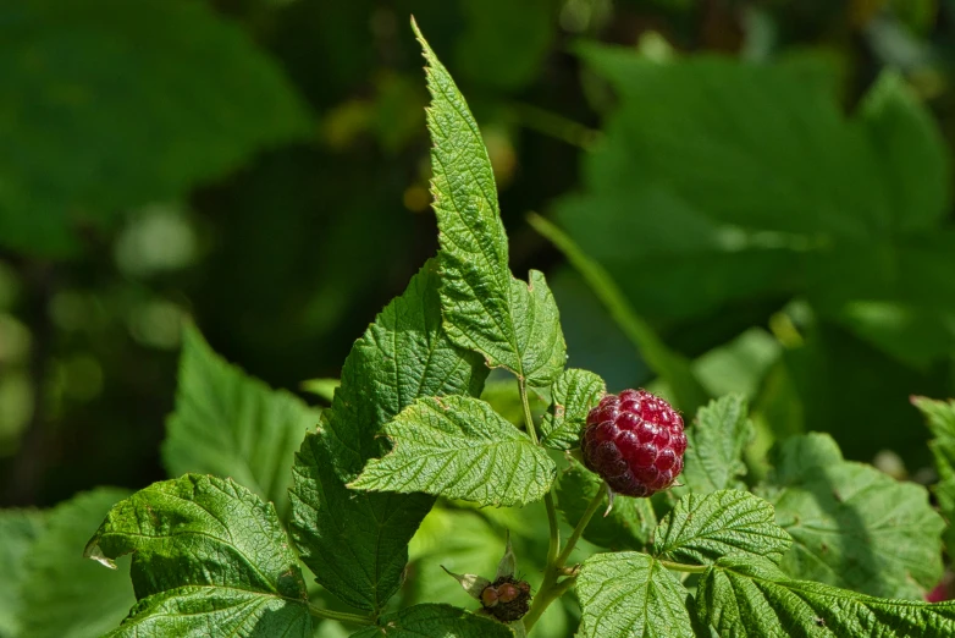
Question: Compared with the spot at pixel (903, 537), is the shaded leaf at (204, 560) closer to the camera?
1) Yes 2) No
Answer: 1

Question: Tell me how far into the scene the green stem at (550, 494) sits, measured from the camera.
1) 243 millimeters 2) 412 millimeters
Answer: 1

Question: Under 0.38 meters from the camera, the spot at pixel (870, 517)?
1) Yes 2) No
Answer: 1

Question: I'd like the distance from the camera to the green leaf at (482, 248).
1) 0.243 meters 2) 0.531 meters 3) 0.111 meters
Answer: 1

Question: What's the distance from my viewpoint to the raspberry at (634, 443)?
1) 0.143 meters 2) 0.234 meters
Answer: 2

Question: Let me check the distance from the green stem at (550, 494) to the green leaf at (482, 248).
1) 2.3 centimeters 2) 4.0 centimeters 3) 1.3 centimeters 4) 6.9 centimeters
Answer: 2

